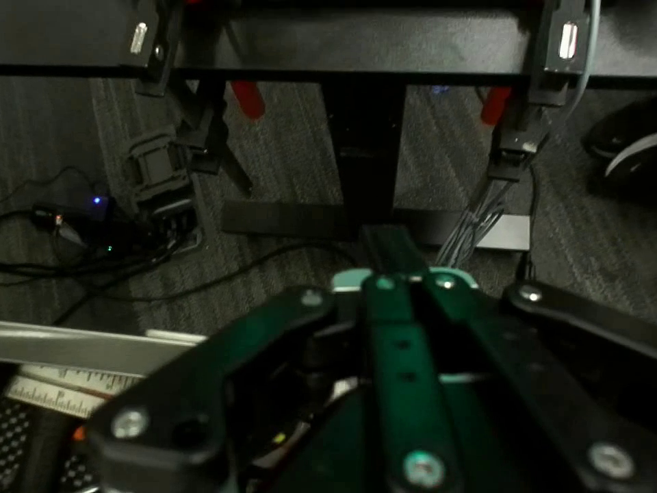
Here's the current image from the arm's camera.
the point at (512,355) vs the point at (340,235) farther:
point at (340,235)
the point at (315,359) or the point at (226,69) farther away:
point at (226,69)
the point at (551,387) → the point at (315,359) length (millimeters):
49
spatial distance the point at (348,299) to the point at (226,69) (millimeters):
230
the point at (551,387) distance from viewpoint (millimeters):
81
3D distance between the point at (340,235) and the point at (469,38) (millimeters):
775
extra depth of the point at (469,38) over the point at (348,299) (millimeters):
163
